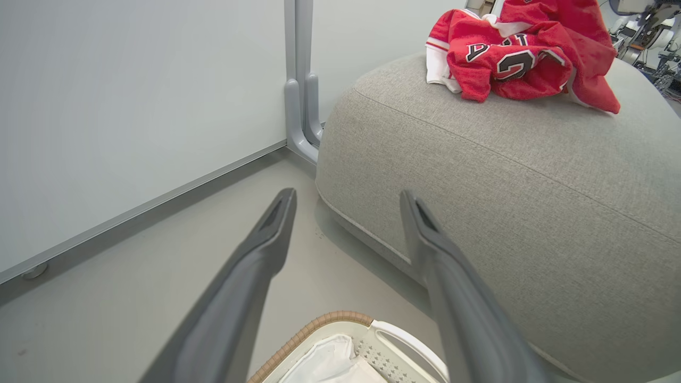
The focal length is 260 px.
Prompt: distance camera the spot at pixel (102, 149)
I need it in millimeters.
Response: Around 392mm.

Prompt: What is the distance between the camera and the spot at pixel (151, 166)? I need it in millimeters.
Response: Around 464mm.

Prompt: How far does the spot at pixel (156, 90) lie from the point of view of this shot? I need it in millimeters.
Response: Around 410mm.

